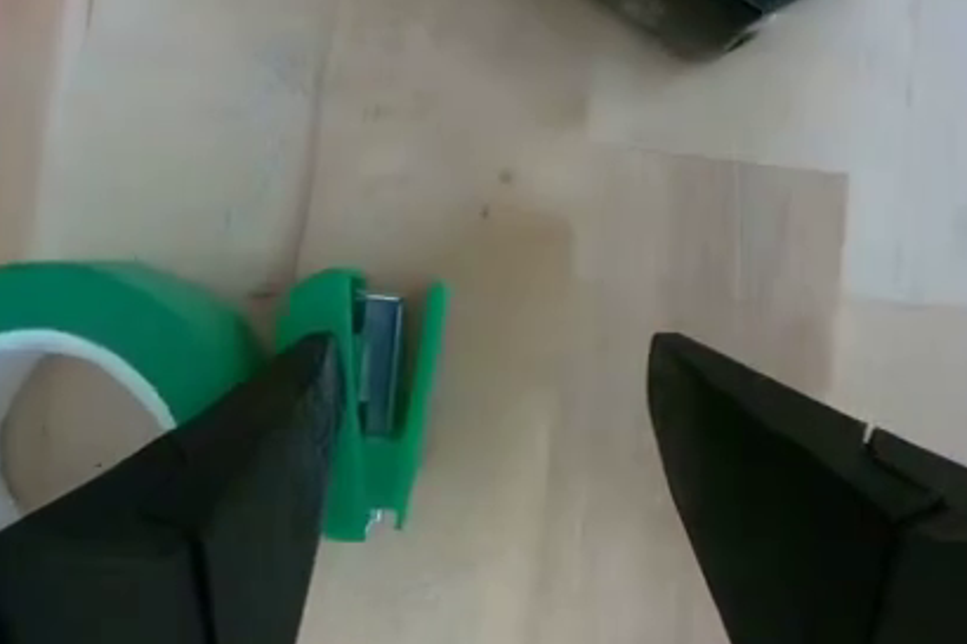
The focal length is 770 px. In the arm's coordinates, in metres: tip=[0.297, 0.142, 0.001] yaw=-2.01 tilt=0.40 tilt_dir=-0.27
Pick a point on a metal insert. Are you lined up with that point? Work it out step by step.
Metal insert: pixel (371, 380)
Spot straight below the gripper: (513, 373)
Error right in the picture ≈ -0.021 m
Error up in the picture ≈ -0.001 m
Picture right, in the arm's axes = (cos(yaw), sin(yaw)) = (cos(-2.01), sin(-2.01)) = (-0.425, -0.905)
Picture up, in the arm's axes = (-sin(yaw), cos(yaw)) = (0.905, -0.425)
Move = error right × picture right + error up × picture up = -0.021 × (-0.425, -0.905) + (-0.001) × (0.905, -0.425) = (0.008, 0.019) m
Goal = tip + move = (0.297, 0.142) + (0.008, 0.019) = (0.305, 0.161) m
Distance to move = √(0.008² + 0.019²) = 0.021 m
Lined up (within 0.02 m)? 0.021 ≥ 0.02, so no
